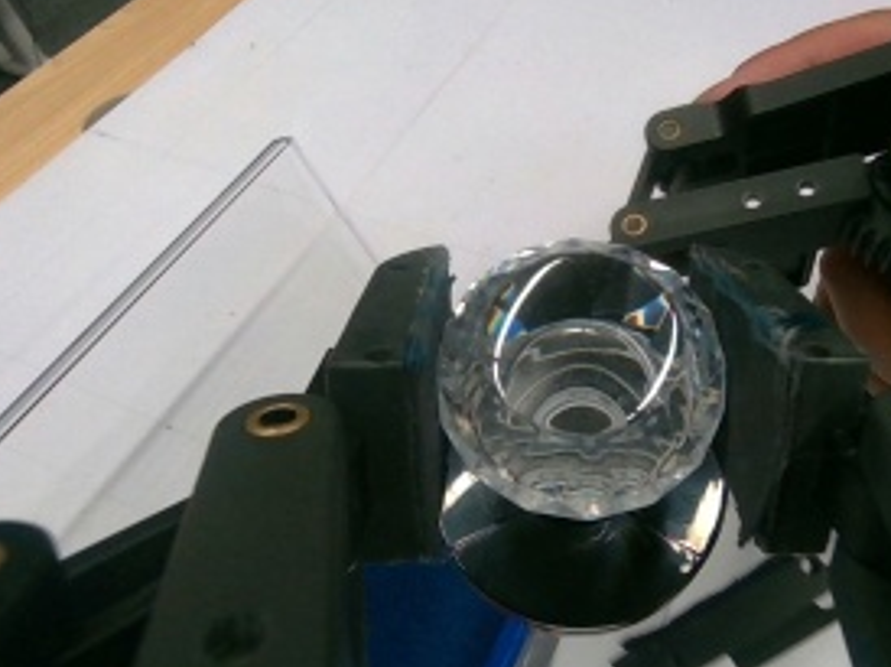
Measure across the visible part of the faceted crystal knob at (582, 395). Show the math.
Physical size ≈ 3.8 cm
Edge pixels: (582, 242), (582, 518)
Apparent size = 518 - 242 = 276 px
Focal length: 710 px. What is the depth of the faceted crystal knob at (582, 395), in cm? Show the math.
Distance = focal length × physical size / apparent size = 710 × 3.8 / 276 = 9.8 cm
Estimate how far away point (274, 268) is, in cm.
26.0
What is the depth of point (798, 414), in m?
0.081
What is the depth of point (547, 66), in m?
0.375
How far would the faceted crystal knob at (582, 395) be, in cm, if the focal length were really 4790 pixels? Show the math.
Distance = focal length × physical size / apparent size = 4790 × 3.8 / 276 = 65.9 cm
